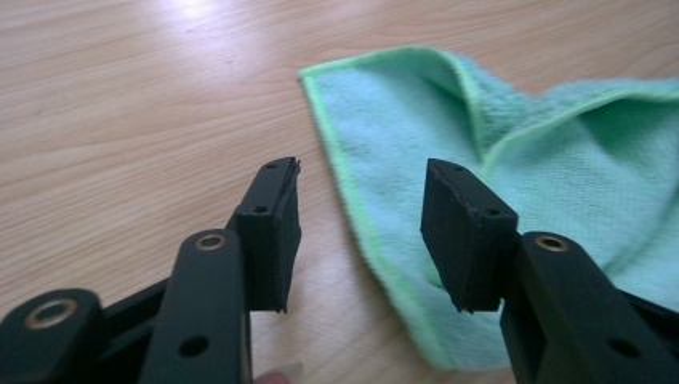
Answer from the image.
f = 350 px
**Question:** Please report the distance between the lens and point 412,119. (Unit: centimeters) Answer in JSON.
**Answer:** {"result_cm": 17.2}

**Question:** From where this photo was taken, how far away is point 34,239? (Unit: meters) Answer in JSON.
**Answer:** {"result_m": 0.129}

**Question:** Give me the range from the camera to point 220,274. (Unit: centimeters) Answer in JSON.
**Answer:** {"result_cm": 6.3}

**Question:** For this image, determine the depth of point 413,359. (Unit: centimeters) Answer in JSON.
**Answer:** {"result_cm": 11.6}

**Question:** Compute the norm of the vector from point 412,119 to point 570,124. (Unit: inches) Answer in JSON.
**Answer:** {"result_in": 2.6}

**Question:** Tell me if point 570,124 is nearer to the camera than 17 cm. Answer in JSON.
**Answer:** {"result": true}

